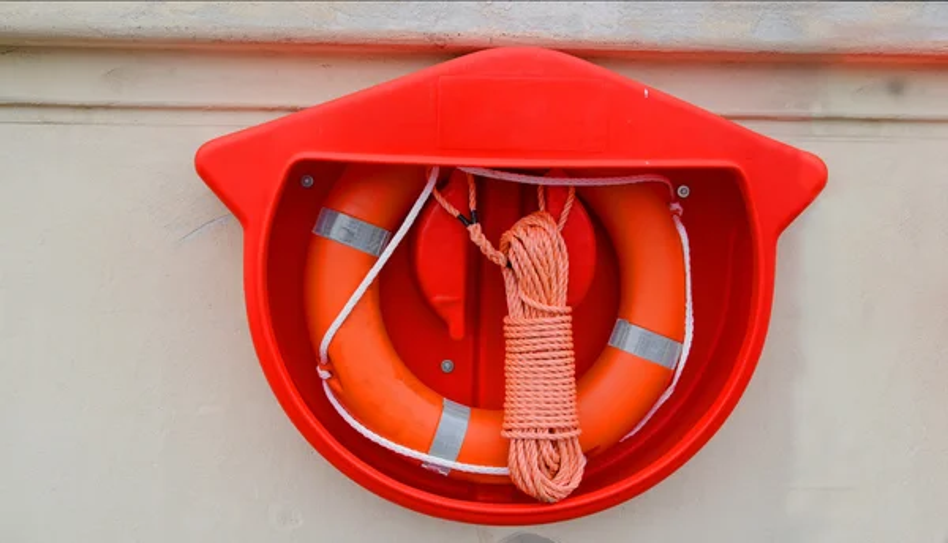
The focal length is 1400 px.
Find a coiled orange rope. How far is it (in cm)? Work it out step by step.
Pixel: (534, 348)
Edge pixels: (537, 187), (553, 499)
Size in the image = sqrt((553 - 537)**2 + (499 - 187)**2) = 312 px
Real size ~ 59.1 cm
Depth = focal length * real size / size in the image = 1400 * 59.1 / 312 = 265.2 cm
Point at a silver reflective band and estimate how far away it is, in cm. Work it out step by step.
Pixel: (351, 231)
Edge pixels: (316, 220), (386, 243)
Size in the image = sqrt((386 - 316)**2 + (243 - 220)**2) = 74 px
Real size ~ 14.3 cm
Depth = focal length * real size / size in the image = 1400 * 14.3 / 74 = 270.5 cm
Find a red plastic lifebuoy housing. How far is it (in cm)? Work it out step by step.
Pixel: (514, 138)
Edge pixels: (244, 242), (774, 251)
Size in the image = sqrt((774 - 244)**2 + (251 - 242)**2) = 530 px
Real size ~ 100.6 cm
Depth = focal length * real size / size in the image = 1400 * 100.6 / 530 = 265.7 cm
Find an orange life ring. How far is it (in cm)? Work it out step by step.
Pixel: (476, 426)
Edge pixels: (305, 307), (681, 332)
Size in the image = sqrt((681 - 305)**2 + (332 - 307)**2) = 377 px
Real size ~ 74.0 cm
Depth = focal length * real size / size in the image = 1400 * 74.0 / 377 = 274.8 cm
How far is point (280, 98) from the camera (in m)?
2.764
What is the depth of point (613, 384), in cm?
277.0
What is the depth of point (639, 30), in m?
2.737
